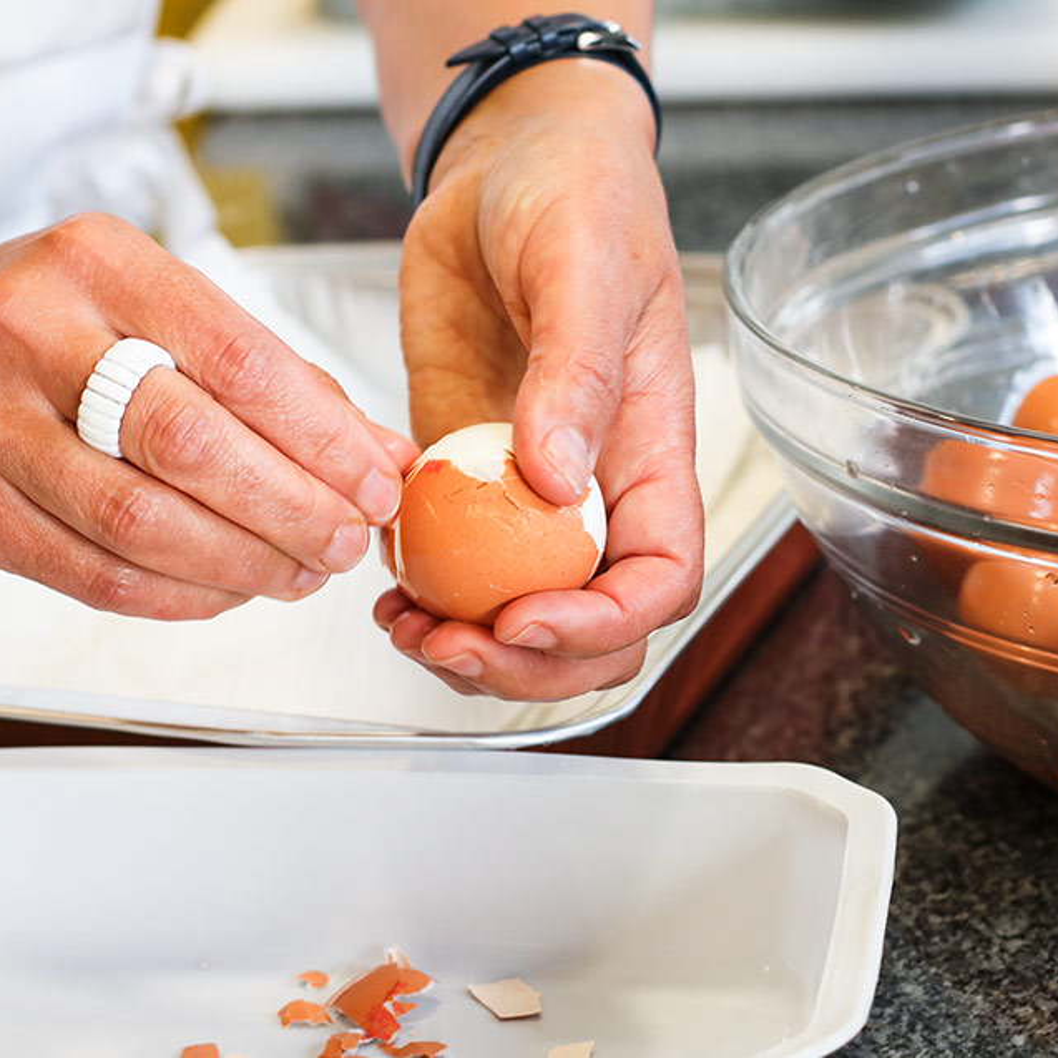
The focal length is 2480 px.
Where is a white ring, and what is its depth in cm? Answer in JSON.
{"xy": [115, 392], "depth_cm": 52.0}
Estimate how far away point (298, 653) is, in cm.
66.7
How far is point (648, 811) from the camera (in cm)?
55.9
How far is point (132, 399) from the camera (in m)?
0.52
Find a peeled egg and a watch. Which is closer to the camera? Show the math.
Peeled egg: pixel (487, 530), depth ≈ 55.6 cm
Watch: pixel (515, 60), depth ≈ 66.6 cm
Compare the depths: 55.6 < 66.6
Closer: peeled egg
